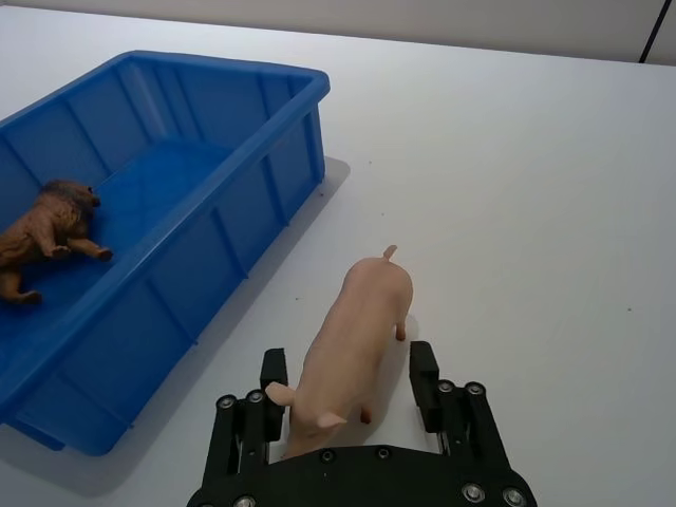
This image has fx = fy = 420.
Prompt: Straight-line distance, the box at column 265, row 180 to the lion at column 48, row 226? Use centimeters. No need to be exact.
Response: ~13 cm

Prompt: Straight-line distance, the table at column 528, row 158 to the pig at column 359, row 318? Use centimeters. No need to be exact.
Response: ~21 cm

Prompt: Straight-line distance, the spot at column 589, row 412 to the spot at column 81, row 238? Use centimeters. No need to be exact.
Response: ~29 cm

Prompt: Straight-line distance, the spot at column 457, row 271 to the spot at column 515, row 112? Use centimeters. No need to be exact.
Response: ~18 cm

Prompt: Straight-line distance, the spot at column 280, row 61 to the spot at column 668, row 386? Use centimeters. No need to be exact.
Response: ~43 cm

